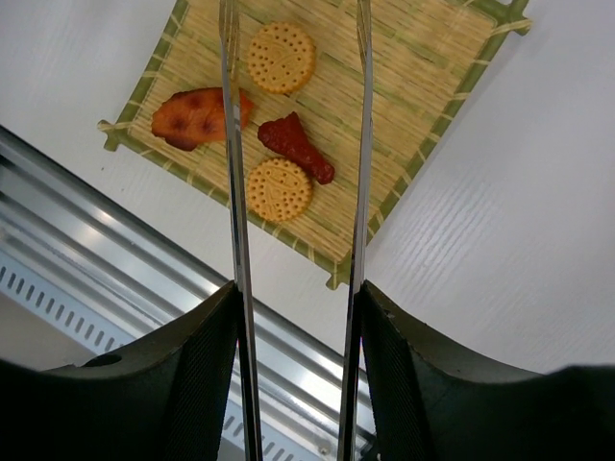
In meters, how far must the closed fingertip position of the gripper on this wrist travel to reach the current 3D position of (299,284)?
0.161

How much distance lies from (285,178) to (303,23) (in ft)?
0.355

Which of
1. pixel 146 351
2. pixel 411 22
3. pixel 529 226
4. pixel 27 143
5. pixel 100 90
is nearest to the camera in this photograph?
pixel 146 351

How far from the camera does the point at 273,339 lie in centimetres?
32.4

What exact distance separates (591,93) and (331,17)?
0.183m

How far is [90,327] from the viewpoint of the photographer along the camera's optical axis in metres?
0.343

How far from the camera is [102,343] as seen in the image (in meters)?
0.345

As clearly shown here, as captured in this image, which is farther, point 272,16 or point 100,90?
point 100,90

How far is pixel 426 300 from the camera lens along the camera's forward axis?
29.6 cm

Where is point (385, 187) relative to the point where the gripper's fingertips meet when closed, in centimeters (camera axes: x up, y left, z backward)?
(5.4, -6.1, -12.7)

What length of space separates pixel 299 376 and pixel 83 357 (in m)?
0.206

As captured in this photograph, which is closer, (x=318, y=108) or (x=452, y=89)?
(x=452, y=89)

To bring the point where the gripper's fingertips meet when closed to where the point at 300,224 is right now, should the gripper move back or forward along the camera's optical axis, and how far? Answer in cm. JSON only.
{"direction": "forward", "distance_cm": 13.9}

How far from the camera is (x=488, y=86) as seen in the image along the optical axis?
0.257m

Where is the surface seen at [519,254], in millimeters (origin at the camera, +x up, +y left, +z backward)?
(-15, -158, -279)

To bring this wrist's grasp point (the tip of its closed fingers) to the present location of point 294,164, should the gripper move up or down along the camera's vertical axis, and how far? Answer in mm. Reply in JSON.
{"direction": "up", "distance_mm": 70}

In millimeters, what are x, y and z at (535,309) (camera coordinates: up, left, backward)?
(-58, -175, -286)

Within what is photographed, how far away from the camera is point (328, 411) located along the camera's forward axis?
33.2 cm

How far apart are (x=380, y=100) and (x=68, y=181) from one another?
0.880 ft

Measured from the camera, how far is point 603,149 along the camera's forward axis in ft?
0.839

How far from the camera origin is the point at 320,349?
0.321 meters

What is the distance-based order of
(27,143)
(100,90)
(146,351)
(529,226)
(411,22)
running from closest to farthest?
(146,351)
(411,22)
(529,226)
(100,90)
(27,143)

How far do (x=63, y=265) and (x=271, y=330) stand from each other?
19.6cm

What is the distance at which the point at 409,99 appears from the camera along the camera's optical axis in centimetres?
26.1

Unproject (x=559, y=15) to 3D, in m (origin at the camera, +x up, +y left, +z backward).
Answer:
(0.142, -0.164, -0.243)

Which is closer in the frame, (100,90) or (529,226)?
(529,226)

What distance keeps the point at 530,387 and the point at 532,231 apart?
0.892 feet
